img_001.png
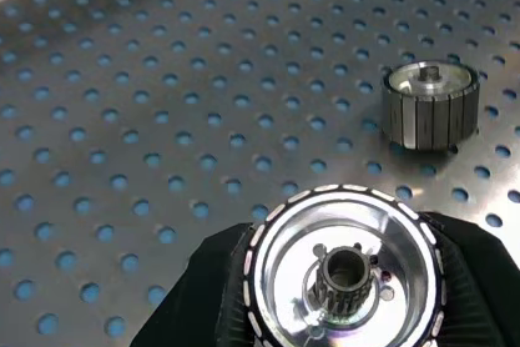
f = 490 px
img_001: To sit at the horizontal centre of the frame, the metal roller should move left.
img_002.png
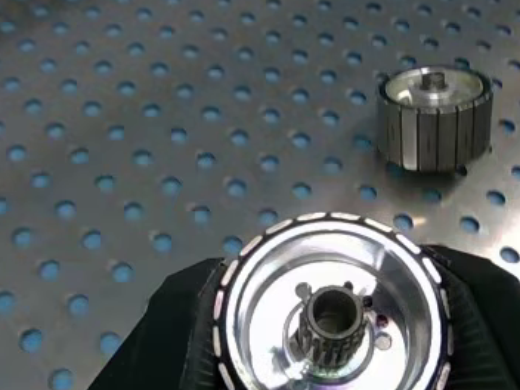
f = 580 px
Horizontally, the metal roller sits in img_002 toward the right.
